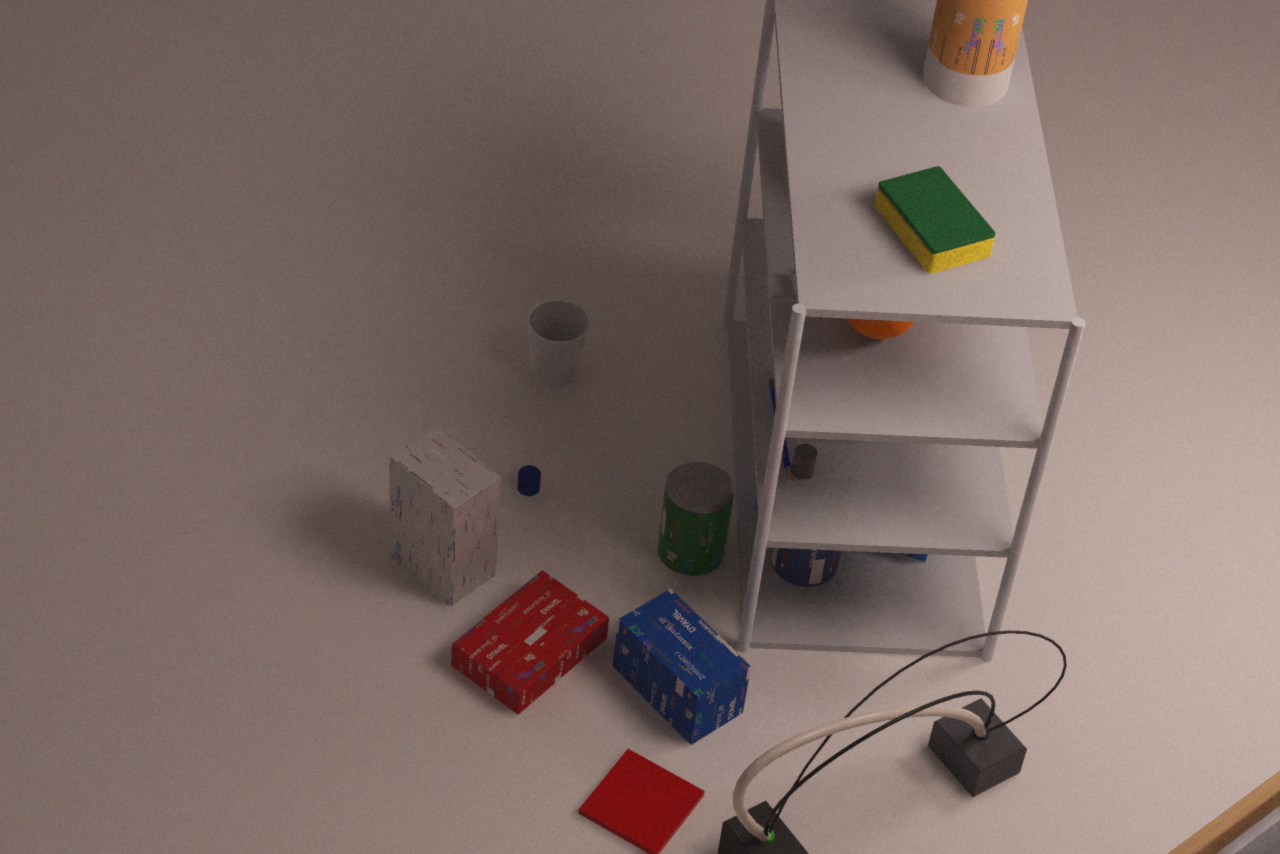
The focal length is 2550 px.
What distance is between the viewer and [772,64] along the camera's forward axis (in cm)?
341.8

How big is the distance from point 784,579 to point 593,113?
2.714ft

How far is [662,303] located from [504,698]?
64.3 centimetres

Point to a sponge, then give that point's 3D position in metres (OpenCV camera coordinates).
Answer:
[934,219], at (0.278, -0.196, 2.411)

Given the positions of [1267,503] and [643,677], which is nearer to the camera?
[643,677]

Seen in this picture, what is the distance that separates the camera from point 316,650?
2.662 m

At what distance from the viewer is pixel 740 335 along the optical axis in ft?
9.944

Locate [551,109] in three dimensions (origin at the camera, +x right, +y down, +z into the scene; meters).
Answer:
(-0.115, -0.412, 3.316)

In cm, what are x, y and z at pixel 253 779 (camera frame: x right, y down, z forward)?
(-38.5, 35.1, 254.2)

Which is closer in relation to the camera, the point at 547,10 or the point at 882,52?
the point at 882,52

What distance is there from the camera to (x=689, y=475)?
2.727 meters

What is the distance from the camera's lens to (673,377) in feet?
9.798

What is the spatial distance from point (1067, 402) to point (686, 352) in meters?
0.452

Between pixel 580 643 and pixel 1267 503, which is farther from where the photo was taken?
pixel 1267 503

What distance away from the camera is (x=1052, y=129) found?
3367 millimetres

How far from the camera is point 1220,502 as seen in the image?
9.555 ft

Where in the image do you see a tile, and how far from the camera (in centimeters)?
(641,802), 254.9 centimeters

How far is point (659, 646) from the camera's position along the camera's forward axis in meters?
2.600

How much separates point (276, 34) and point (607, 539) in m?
0.974
